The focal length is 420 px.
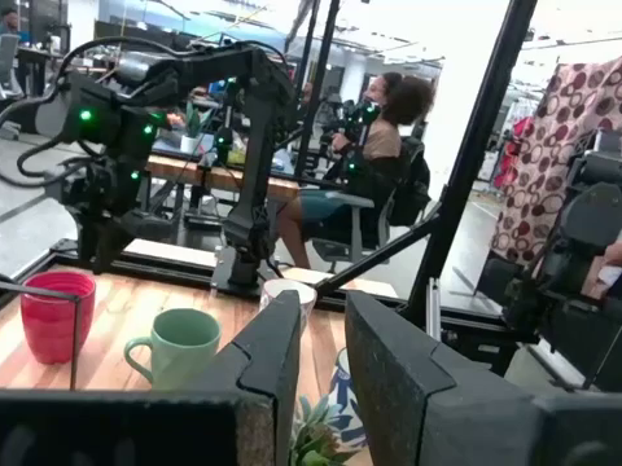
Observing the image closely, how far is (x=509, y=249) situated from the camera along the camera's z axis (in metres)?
2.924

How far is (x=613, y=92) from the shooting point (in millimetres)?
2400

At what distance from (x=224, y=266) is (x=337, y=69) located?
411.3cm

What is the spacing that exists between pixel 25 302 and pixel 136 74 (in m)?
0.313

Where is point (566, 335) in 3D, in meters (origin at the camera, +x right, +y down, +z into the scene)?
(1.539, 0.622, 2.587)

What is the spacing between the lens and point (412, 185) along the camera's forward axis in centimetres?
230.3

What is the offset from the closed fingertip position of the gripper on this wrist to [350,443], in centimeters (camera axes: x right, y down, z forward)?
(4.4, 24.1, 40.9)

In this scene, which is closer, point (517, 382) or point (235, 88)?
point (235, 88)

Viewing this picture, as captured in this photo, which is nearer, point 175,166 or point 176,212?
point 175,166

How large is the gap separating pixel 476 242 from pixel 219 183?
2458mm

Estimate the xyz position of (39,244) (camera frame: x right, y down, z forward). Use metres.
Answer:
(-1.754, 0.071, 2.602)

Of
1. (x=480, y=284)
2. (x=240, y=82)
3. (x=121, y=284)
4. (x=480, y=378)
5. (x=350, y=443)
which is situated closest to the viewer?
(x=480, y=378)

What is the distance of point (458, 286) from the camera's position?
3391 millimetres

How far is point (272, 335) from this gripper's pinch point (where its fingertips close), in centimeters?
3.5

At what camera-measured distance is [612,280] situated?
231.1 cm

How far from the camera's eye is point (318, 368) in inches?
26.50

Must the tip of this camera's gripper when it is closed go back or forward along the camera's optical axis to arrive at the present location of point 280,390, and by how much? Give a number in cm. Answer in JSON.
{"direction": "back", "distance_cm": 5.0}

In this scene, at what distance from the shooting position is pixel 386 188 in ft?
7.178

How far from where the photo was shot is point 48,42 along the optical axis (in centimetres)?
487.5

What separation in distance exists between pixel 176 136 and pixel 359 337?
2.222 m

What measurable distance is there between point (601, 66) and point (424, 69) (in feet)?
7.061

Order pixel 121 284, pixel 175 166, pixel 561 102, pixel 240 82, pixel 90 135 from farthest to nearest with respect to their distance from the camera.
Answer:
pixel 561 102 > pixel 175 166 > pixel 121 284 > pixel 240 82 > pixel 90 135

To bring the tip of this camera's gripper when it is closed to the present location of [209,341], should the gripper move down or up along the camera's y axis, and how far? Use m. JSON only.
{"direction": "down", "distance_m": 0.123}

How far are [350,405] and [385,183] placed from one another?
1.771 meters

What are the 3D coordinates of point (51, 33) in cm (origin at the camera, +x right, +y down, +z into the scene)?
(-310.6, -239.3, 482.8)

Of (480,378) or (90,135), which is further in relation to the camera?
(90,135)

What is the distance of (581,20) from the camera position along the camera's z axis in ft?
13.449
